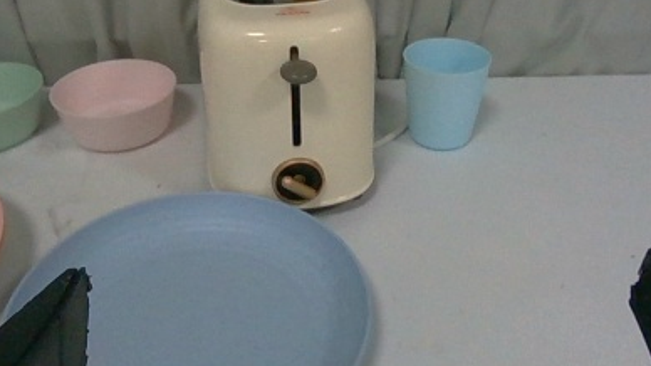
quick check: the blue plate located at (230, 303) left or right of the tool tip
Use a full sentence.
In the photo, the blue plate is found to the left of the gripper.

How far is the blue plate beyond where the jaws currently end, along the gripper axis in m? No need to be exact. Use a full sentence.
The blue plate lies ahead of the gripper tips, along the gripper axis, by 0.25 m.

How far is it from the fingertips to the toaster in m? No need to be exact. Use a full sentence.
The toaster is located 0.35 m from the end effector's fingertips.

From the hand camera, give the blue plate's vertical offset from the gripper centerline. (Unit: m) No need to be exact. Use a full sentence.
According to the wrist camera, the blue plate sits relative to the claw's center line at 0.26 m down.

